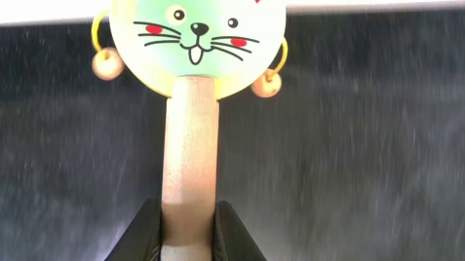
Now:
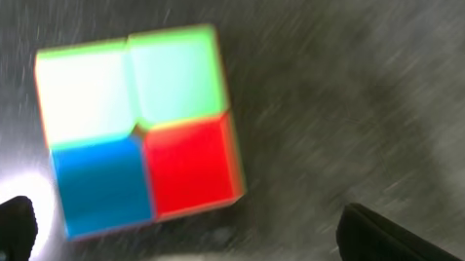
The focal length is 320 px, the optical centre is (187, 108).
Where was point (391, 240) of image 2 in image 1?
on the gripper
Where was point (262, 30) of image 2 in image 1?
out of view
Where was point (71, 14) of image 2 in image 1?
[463, 238]
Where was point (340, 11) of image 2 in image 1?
out of view
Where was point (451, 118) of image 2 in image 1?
out of view
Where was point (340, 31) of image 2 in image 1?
out of view
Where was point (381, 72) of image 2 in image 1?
out of view
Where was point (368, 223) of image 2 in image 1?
on the gripper
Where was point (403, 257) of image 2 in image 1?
on the gripper
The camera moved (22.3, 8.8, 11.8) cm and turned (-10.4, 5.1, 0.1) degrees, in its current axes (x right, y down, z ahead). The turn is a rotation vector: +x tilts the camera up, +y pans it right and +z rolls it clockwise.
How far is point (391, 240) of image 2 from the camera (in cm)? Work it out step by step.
Same point in image 1: it moves with the camera, so can't triangulate
Depth by eye ≈ 7.2 cm
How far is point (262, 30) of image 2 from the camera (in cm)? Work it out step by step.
Same point in image 1: out of view, so can't triangulate
Depth by eye ≈ 14.6 cm
